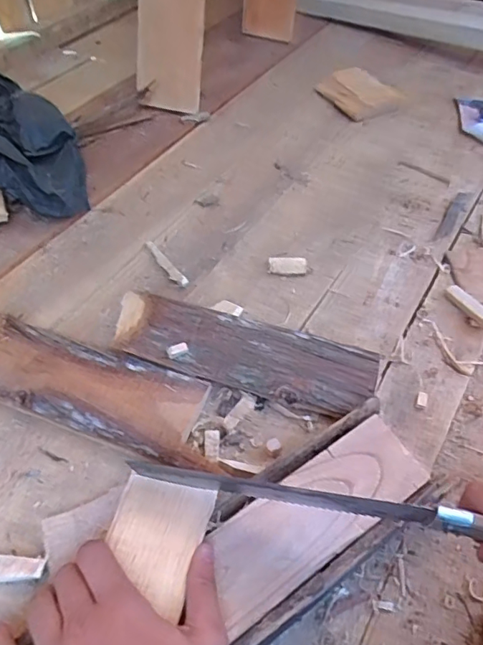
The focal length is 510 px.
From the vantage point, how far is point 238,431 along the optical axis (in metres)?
0.449

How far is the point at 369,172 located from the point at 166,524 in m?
0.533

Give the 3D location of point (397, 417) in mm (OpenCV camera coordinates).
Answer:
(140, 85, 462)

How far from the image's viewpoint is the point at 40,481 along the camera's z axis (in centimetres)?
42.3

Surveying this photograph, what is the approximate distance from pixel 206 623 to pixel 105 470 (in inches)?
6.95

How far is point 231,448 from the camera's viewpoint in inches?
17.34

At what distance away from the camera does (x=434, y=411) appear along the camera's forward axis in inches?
18.24

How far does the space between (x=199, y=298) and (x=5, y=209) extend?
0.841ft

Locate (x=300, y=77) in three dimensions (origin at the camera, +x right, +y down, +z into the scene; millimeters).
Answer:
(97, -401, 841)

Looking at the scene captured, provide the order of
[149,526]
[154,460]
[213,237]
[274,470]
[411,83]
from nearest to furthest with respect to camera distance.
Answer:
[149,526], [274,470], [154,460], [213,237], [411,83]

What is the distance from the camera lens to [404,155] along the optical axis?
70.6 centimetres

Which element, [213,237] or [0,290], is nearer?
[0,290]

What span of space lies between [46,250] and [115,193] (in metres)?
0.127

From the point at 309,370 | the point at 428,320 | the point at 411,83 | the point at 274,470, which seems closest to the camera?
the point at 274,470

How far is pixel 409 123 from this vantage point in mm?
762

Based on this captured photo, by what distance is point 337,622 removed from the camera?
361 mm

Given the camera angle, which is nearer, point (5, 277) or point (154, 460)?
point (154, 460)

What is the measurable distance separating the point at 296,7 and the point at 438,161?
1.774ft

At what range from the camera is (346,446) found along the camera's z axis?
1.231ft

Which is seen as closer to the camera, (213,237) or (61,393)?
(61,393)

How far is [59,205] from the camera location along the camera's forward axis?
595 millimetres

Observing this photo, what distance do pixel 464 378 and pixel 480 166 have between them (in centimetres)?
34.6

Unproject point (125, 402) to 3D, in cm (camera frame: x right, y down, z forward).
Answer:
(-10.1, 6.9, 44.5)
